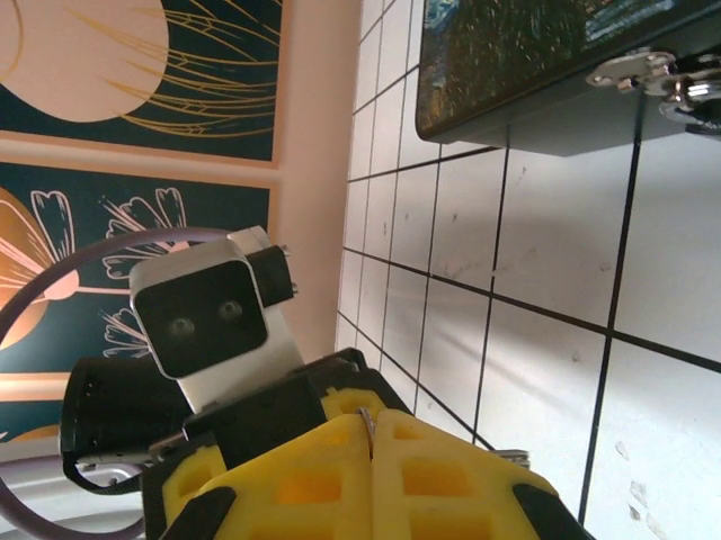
How far into the scene is the surface at (42, 345), counting from the camera? In centimeters, please.

65.8 centimeters

How far is it from the surface at (186, 45) over to the surface at (555, 303)? In centimeters, please.

65.8 centimeters

please estimate depth for the surface at (554, 359)
In centimeters, please.

24.1 centimeters

Find the distance between the surface at (300, 251) and the camera. In centimeters, please.

74.0 centimeters

Please determine whether the surface at (329, 425) is closer to the camera than the surface at (186, 45). Yes or no?

yes

